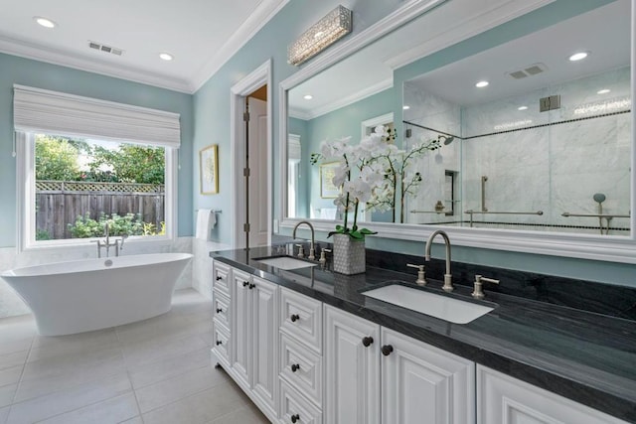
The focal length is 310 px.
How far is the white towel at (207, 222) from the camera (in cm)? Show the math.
Edges: (206, 209), (205, 240)
True span ~ 37.9 cm
Span in pixels = sqrt((206 - 205)**2 + (240 - 209)**2) = 31 px
Distance = focal length * true span / span in pixels = 310 * 37.9 / 31 = 379.0 cm
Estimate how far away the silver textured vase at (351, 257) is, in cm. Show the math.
Edges: (348, 235), (349, 275)
True span ~ 19.8 cm
Span in pixels = sqrt((349 - 348)**2 + (275 - 235)**2) = 40 px
Distance = focal length * true span / span in pixels = 310 * 19.8 / 40 = 153.4 cm
